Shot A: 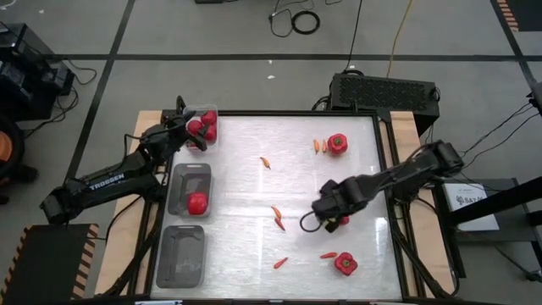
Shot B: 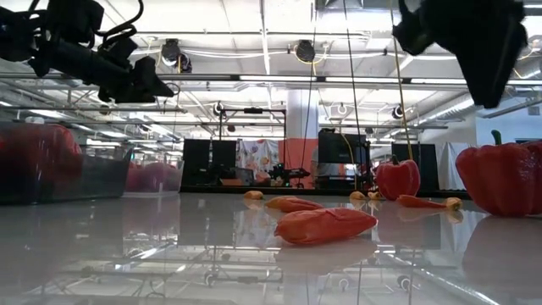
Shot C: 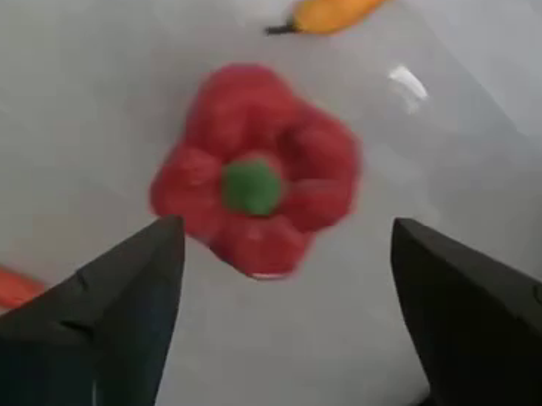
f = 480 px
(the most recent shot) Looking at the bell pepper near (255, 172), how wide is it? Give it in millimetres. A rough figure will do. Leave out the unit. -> 59
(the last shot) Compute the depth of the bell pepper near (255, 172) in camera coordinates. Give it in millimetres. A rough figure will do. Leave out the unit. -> 152
